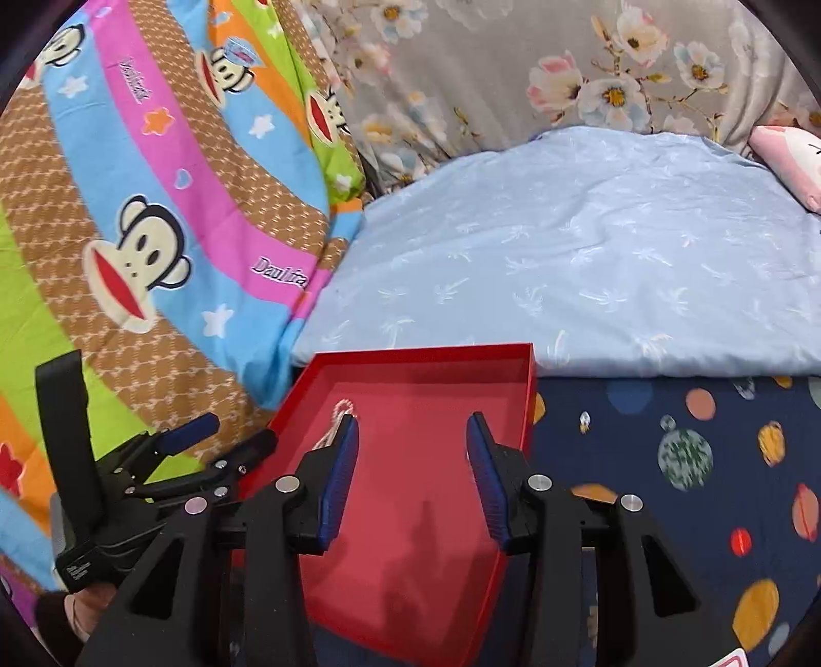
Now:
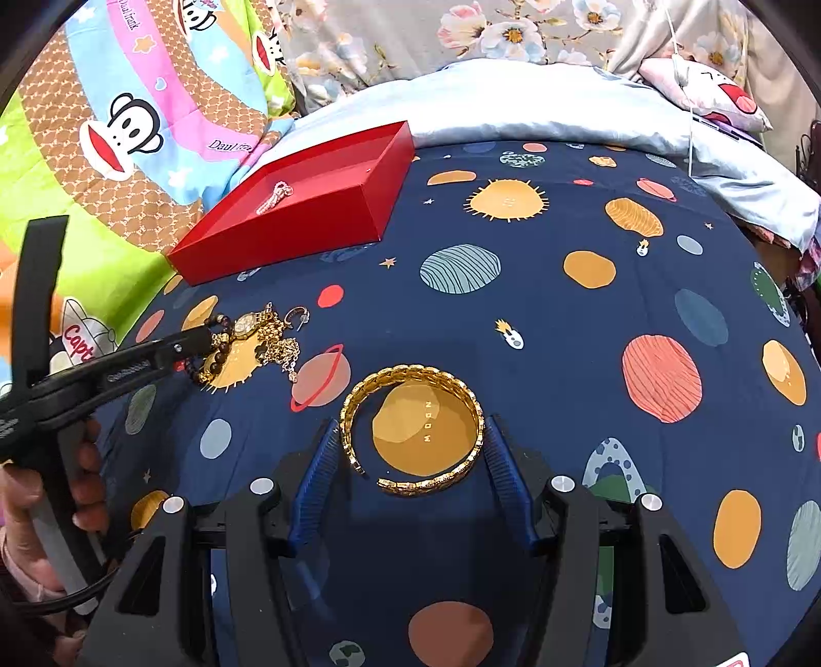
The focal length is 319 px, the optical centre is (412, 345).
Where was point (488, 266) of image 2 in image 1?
out of view
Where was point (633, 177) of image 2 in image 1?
[794, 486]
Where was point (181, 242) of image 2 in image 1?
hidden
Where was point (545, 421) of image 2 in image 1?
out of view
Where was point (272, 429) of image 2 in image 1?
out of view
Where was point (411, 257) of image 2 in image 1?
out of view
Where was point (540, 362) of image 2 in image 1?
out of view
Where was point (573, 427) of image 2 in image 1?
out of view
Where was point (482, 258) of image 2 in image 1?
out of view
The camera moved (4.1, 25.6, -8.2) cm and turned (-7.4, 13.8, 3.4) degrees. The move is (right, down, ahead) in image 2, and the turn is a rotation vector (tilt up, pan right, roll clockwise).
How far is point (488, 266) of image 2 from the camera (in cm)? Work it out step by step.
Match in image 1: out of view, so can't triangulate
Depth by eye ~ 18.6 cm
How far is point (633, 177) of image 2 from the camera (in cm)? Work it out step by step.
Match in image 1: (794, 486)
Lens distortion: too large to triangulate
Depth by eye ~ 24.0 cm
